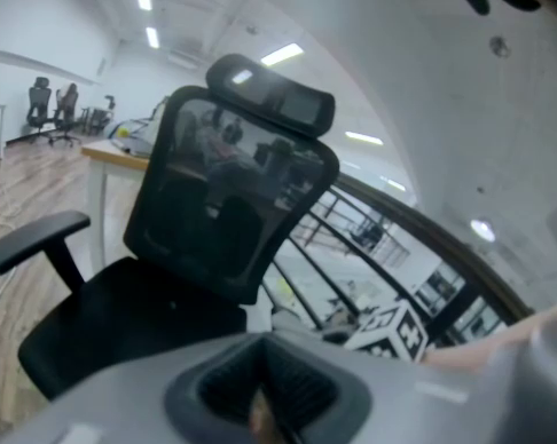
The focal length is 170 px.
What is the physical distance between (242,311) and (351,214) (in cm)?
315.7

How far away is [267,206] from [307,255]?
44.4 centimetres

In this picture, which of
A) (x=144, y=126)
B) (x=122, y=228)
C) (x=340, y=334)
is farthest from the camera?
(x=122, y=228)

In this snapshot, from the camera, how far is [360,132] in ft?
13.428

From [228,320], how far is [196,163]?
46.2 cm

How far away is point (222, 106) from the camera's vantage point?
42.0cm

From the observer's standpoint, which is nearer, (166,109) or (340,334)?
(340,334)

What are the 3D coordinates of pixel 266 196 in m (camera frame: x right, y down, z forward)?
(-0.031, -0.069, 0.461)

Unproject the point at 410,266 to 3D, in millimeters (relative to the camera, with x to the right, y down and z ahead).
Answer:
(3580, 1057, 3991)

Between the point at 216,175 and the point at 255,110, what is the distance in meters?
0.209

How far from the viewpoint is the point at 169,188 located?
1.340 ft

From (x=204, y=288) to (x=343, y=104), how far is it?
477.6cm

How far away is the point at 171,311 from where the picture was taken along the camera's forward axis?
1.213ft

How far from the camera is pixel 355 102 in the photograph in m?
3.351

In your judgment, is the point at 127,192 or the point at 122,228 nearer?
the point at 122,228

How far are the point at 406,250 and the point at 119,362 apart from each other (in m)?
5.281

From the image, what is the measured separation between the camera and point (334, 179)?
1.572 ft

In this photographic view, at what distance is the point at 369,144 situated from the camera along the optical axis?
4.162 m

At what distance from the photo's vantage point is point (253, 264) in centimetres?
47.0

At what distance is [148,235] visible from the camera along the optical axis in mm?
411

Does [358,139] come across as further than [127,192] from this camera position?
Yes

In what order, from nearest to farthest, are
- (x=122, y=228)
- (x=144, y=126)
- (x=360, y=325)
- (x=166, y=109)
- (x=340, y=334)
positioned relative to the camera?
(x=360, y=325), (x=340, y=334), (x=166, y=109), (x=144, y=126), (x=122, y=228)

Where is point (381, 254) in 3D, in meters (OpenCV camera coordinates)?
(2.490, 0.722, 3.849)
